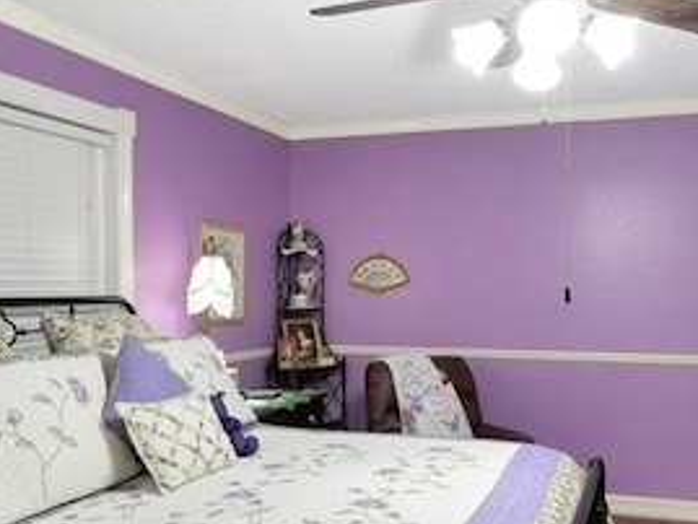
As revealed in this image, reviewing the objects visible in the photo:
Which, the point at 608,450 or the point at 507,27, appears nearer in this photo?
the point at 507,27

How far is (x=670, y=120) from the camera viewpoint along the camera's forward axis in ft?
13.6

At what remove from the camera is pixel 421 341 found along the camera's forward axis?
4659 mm

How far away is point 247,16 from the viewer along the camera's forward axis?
305 centimetres

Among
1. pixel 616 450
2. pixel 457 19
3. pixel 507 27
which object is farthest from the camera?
pixel 616 450

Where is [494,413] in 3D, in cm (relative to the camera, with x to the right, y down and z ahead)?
(88, 92, 446)

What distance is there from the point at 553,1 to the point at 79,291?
2.32 metres

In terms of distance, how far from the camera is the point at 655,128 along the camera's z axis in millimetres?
4173

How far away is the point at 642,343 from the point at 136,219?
2725 mm

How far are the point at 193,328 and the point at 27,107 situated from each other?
1.32 meters

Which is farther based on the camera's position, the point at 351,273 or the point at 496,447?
the point at 351,273

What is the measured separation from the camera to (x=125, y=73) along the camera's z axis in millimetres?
3595

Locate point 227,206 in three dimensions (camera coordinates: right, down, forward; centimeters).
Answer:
(-64, -28, 429)

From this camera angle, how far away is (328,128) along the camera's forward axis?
489 centimetres

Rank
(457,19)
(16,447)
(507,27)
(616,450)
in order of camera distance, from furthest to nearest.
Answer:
(616,450) > (457,19) > (507,27) > (16,447)

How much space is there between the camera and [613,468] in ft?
13.6

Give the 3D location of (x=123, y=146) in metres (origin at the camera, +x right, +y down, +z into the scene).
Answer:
(-0.97, -0.48, 3.51)

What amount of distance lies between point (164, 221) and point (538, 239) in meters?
2.07

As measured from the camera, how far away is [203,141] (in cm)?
412

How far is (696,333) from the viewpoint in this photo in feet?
13.2

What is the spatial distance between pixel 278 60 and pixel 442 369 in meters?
1.91

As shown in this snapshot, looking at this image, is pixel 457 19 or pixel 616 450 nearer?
pixel 457 19

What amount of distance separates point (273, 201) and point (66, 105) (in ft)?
5.73
